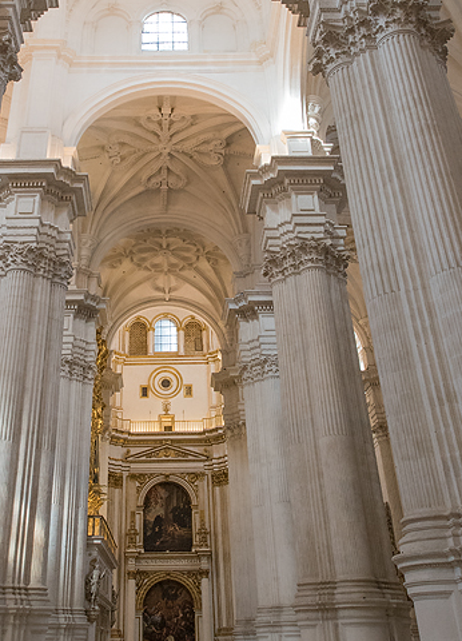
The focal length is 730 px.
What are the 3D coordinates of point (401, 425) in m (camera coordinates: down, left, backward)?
(0.92, -1.53, -6.98)

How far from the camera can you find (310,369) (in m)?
12.8

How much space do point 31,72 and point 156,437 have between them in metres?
23.0

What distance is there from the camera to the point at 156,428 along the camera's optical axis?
37454mm

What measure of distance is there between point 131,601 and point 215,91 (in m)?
24.8

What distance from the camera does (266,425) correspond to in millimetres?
18501

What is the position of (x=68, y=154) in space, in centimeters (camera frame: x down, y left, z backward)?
(-380, 370, -1611)

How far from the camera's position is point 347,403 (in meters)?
12.3

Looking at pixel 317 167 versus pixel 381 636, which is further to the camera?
pixel 317 167

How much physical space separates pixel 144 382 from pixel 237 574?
1561 cm

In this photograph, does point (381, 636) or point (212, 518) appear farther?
point (212, 518)

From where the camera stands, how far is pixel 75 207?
1521 centimetres

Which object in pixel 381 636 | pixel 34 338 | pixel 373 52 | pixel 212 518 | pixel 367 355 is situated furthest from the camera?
pixel 212 518

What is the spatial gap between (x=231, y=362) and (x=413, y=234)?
64.8ft

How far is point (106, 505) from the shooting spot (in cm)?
3285

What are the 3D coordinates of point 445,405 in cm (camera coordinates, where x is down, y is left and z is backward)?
(71, -186, -674)

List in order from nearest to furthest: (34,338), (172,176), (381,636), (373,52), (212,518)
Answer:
1. (373,52)
2. (381,636)
3. (34,338)
4. (172,176)
5. (212,518)

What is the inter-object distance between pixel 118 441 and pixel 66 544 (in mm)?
18795

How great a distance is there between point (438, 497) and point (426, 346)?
4.30 feet

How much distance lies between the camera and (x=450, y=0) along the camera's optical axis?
17.2 metres

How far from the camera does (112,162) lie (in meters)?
21.8

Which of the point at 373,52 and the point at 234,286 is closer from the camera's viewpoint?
the point at 373,52

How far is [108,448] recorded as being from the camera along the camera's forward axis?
115 ft
